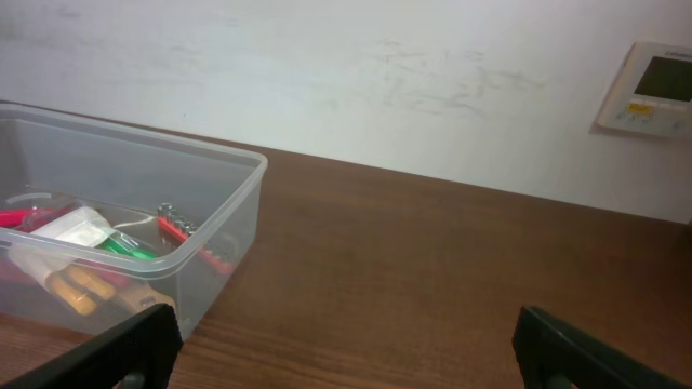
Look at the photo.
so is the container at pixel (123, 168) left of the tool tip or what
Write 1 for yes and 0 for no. 1
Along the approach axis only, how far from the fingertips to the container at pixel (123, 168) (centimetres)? 30 centimetres.
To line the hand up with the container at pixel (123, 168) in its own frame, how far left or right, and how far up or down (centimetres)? Left 25 centimetres / down 7 centimetres.
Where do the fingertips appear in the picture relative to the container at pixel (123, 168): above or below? Below.
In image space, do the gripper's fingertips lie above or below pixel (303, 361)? Above.
